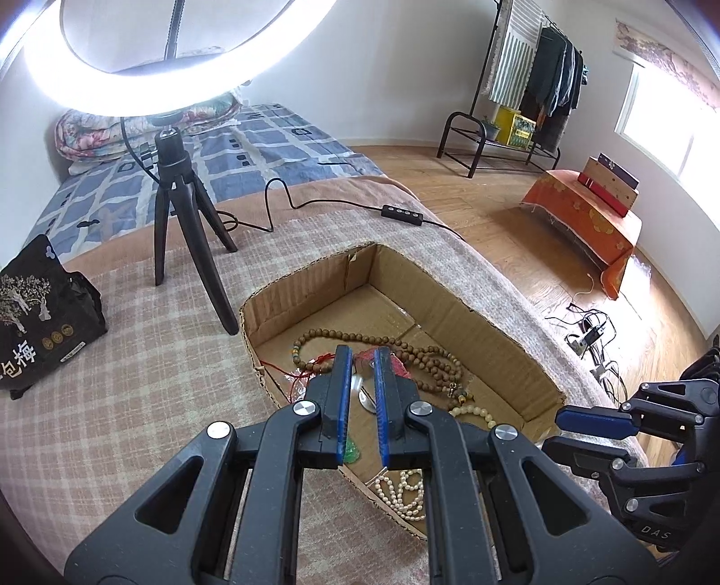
**Please report the distance between the lens and the point at (x=505, y=220). I need it in millimeters. Tell me briefly.**
Close to 1263 millimetres.

**How far from the camera would you say the point at (x=171, y=113) is in millimeters? Tell me briefly.**
It's about 141 millimetres away.

**distance from camera to the point at (x=371, y=378) in millimeters? Tell me briefly.**
Maybe 237 millimetres.

